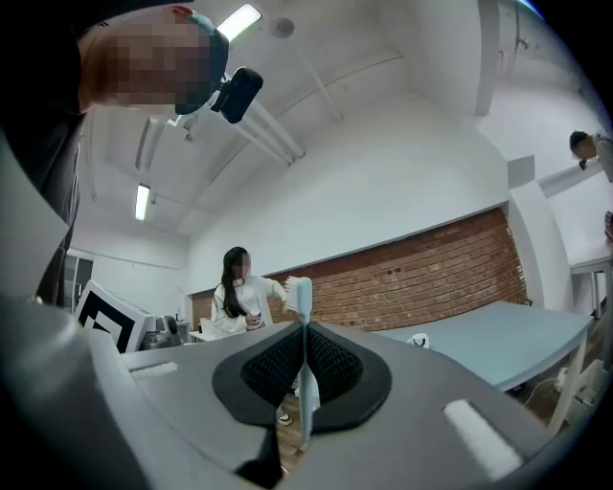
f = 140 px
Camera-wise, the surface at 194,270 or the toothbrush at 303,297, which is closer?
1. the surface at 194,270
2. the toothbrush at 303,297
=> 2. the toothbrush at 303,297
